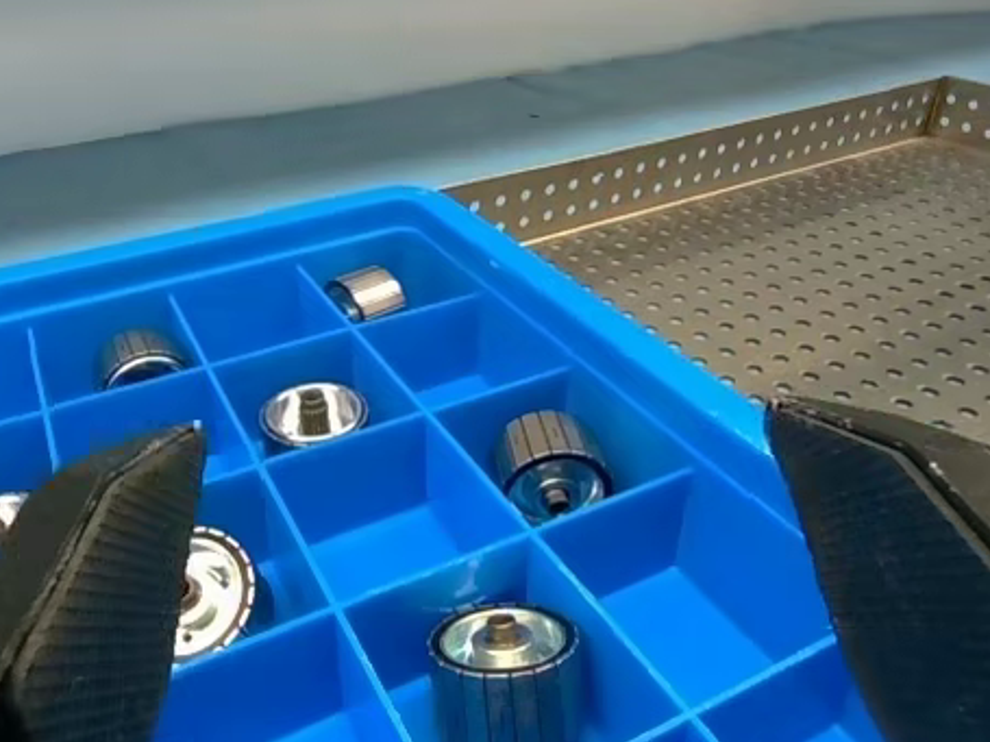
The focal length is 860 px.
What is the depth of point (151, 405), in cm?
26.9
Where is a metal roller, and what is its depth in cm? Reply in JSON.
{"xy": [505, 662], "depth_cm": 18.5}
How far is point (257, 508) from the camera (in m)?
0.232
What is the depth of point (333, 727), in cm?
19.9
